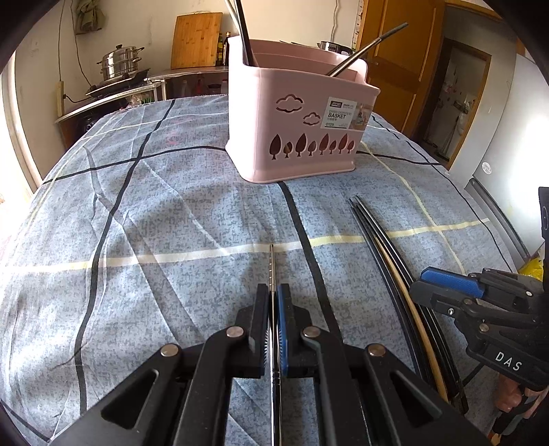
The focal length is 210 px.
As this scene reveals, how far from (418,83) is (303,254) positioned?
74.45 inches

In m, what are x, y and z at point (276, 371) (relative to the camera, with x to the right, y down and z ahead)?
(0.003, 0.070, 0.093)

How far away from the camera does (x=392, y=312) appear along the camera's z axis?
0.409 ft

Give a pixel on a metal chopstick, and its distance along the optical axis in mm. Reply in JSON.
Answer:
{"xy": [271, 266], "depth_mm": 139}

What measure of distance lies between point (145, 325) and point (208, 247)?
68mm

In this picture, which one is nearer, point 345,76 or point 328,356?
point 328,356

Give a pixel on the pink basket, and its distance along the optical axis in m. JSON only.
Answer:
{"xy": [298, 137], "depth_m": 0.181}

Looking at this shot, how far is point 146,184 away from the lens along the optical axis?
18.1 centimetres

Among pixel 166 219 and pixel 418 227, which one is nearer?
pixel 166 219

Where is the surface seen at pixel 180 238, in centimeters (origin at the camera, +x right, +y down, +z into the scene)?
(-6.6, 0.2, 14.4)

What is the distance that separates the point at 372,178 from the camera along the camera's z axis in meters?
0.228

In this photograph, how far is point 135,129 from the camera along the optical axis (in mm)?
279

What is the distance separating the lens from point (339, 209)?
18.6 centimetres

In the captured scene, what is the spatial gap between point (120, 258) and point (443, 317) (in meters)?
0.257

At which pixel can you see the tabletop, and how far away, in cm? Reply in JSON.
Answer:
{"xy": [154, 219], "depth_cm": 15.1}

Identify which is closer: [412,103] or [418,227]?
[418,227]

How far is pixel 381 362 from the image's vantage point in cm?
5.8

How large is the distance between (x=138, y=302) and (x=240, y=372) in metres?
0.083

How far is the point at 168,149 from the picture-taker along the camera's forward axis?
0.743ft

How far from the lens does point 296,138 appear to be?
18.1 centimetres
